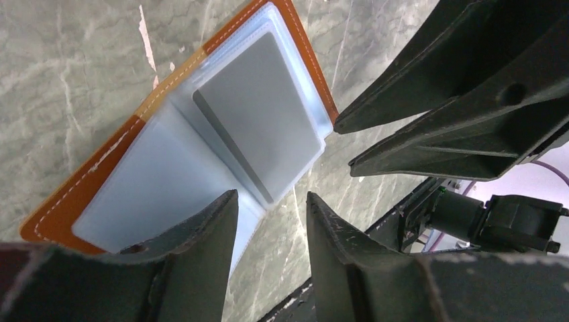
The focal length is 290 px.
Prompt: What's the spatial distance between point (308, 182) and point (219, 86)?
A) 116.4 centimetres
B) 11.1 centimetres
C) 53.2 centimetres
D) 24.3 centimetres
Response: B

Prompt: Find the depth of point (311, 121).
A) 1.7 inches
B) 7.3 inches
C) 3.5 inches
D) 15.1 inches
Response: B

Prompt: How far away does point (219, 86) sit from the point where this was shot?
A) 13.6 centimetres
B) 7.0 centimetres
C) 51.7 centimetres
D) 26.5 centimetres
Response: A

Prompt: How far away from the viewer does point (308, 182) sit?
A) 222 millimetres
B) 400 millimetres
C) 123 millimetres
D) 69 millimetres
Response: A

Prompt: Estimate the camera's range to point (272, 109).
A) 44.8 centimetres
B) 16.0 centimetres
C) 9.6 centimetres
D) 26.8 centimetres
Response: B

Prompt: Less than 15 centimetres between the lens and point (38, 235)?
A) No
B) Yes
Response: B

